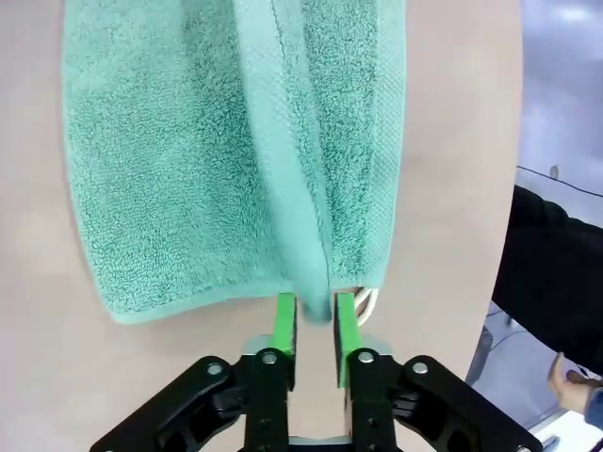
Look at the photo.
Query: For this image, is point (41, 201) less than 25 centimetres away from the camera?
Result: yes
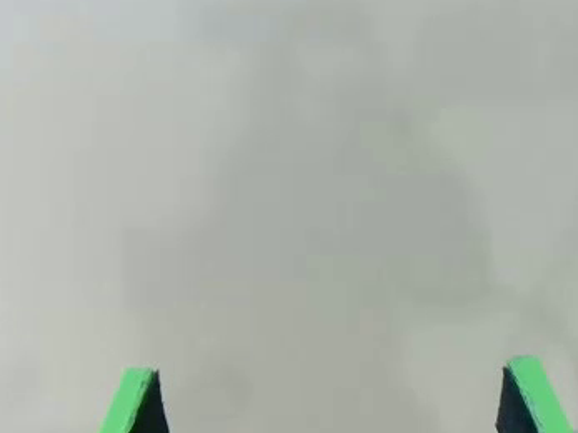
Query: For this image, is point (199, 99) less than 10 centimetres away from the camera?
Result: no
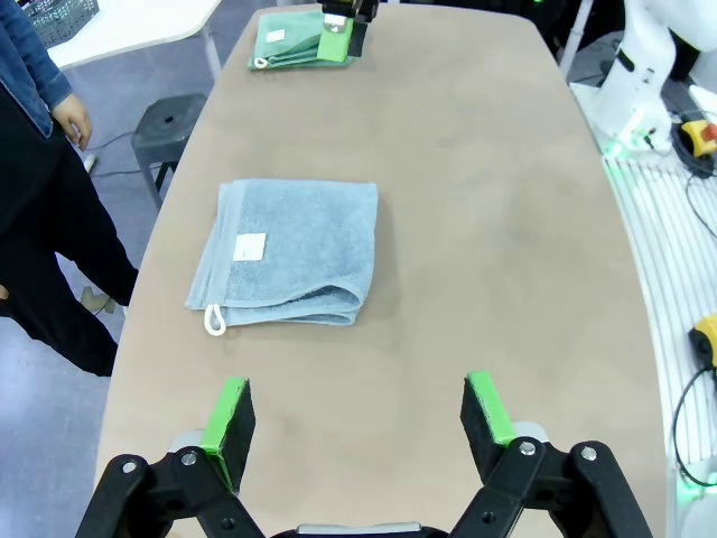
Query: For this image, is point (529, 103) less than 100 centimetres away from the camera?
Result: yes
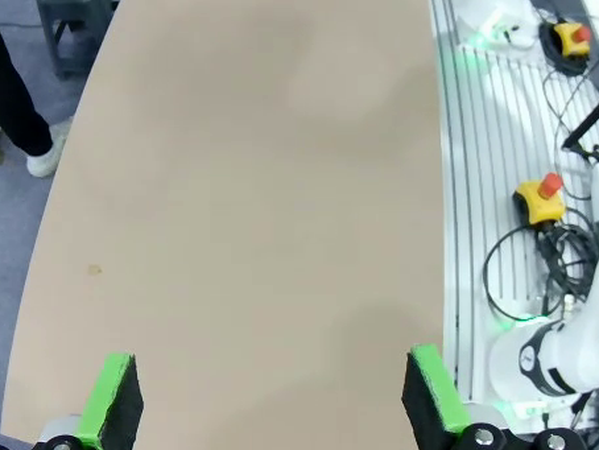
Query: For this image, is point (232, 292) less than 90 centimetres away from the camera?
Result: yes
